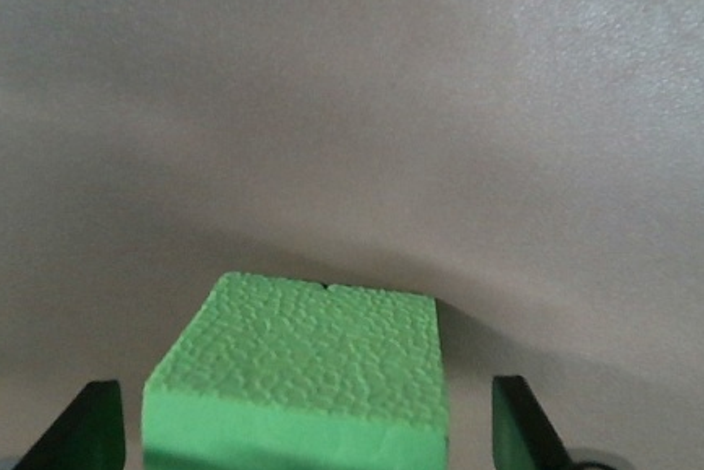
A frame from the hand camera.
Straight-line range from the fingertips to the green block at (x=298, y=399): 4.3 centimeters.
